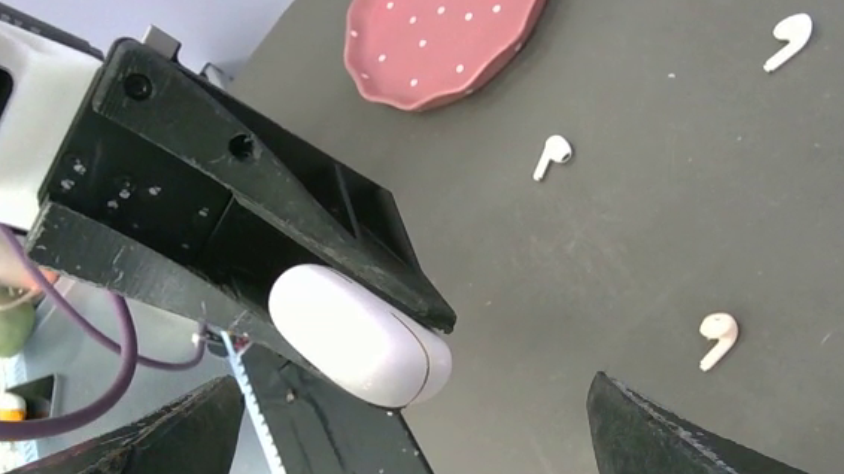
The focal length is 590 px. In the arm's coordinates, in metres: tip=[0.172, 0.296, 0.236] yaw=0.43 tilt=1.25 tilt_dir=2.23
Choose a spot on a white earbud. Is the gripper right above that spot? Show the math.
White earbud: pixel (719, 325)
Going straight down, the gripper lands at: (427, 394)
Error right in the picture ≈ 0.054 m
Error up in the picture ≈ 0.062 m
Picture right, in the arm's axes = (cos(yaw), sin(yaw)) = (cos(0.43), sin(0.43)) = (0.909, 0.417)
Picture up, in the arm's axes = (-sin(yaw), cos(yaw)) = (-0.417, 0.909)
Move = error right * picture right + error up * picture up = 0.054 * (0.909, 0.417) + 0.062 * (-0.417, 0.909) = (0.023, 0.079) m
Target = tip + move = (0.172, 0.296) + (0.023, 0.079) = (0.195, 0.375) m
Length of the move = sqrt(0.023^2 + 0.079^2) = 0.082 m
Lined up (within 0.02 m)? 0.082 >= 0.02, so no
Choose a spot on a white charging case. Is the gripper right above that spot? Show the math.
White charging case: pixel (367, 348)
Going straight down, the gripper lands at: (427, 394)
Error right in the picture ≈ -0.011 m
Error up in the picture ≈ 0.012 m
Picture right, in the arm's axes = (cos(yaw), sin(yaw)) = (cos(0.43), sin(0.43)) = (0.909, 0.417)
Picture up, in the arm's axes = (-sin(yaw), cos(yaw)) = (-0.417, 0.909)
Move = error right * picture right + error up * picture up = -0.011 * (0.909, 0.417) + 0.012 * (-0.417, 0.909) = (-0.015, 0.006) m
Target = tip + move = (0.172, 0.296) + (-0.015, 0.006) = (0.157, 0.302) m
Length of the move = sqrt((-0.015)^2 + 0.006^2) = 0.016 m
Lined up (within 0.02 m)? 0.016 < 0.02, so yes
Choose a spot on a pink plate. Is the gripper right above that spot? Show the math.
Pink plate: pixel (437, 17)
Going straight down, the gripper lands at: (427, 394)
Error right in the picture ≈ -0.119 m
Error up in the picture ≈ 0.352 m
Picture right, in the arm's axes = (cos(yaw), sin(yaw)) = (cos(0.43), sin(0.43)) = (0.909, 0.417)
Picture up, in the arm's axes = (-sin(yaw), cos(yaw)) = (-0.417, 0.909)
Move = error right * picture right + error up * picture up = -0.119 * (0.909, 0.417) + 0.352 * (-0.417, 0.909) = (-0.255, 0.270) m
Target = tip + move = (0.172, 0.296) + (-0.255, 0.270) = (-0.083, 0.566) m
Length of the move = sqrt((-0.255)^2 + 0.270^2) = 0.371 m
Lined up (within 0.02 m)? 0.371 >= 0.02, so no
